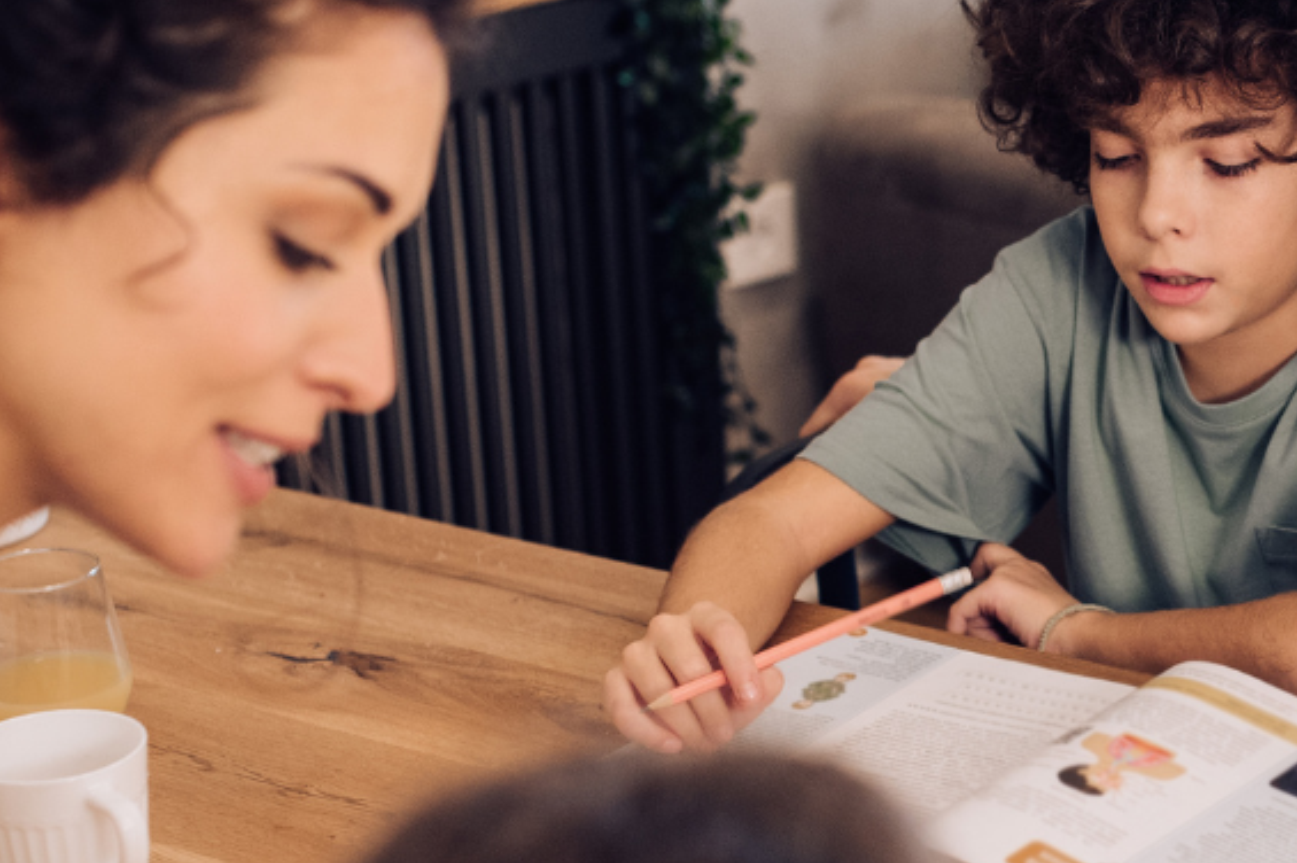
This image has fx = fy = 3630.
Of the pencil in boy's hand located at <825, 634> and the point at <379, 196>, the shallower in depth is the point at <379, 196>.
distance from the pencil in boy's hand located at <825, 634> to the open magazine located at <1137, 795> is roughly 0.23 meters
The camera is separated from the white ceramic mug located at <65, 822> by 1.60 meters.
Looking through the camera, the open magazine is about 1.70 meters away.
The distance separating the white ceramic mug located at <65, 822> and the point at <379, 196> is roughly 0.41 meters.
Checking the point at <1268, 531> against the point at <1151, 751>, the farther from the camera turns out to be the point at <1268, 531>.
